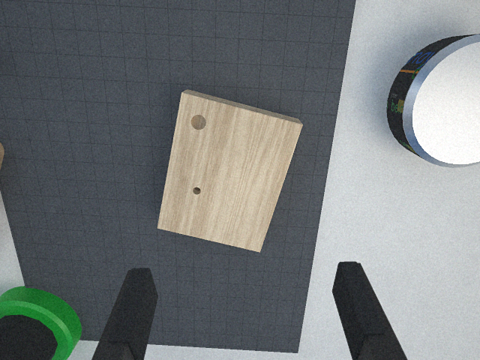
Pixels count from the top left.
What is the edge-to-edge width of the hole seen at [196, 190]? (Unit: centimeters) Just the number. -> 0.6
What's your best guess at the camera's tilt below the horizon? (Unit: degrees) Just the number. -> 68
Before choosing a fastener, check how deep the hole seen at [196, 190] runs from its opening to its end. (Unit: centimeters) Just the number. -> 0.7
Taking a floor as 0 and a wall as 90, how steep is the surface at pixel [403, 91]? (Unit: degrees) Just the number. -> 90
